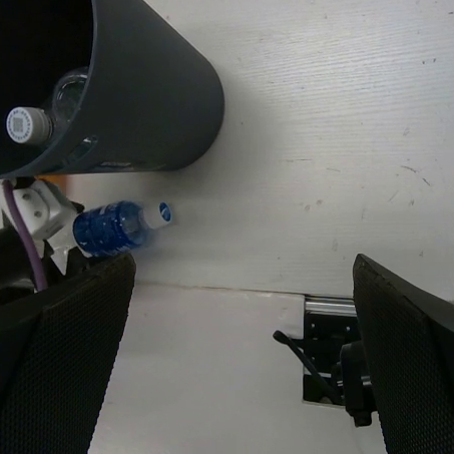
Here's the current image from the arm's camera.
How wide is the white cap located at (x=30, y=127), for grasping purposes?
Answer: roughly 3.6 cm
How far is the dark bin located at (x=14, y=30) away from the white cap located at (x=30, y=127)?
Answer: roughly 10.8 cm
What's the depth to the dark bin?
Answer: roughly 34.9 cm
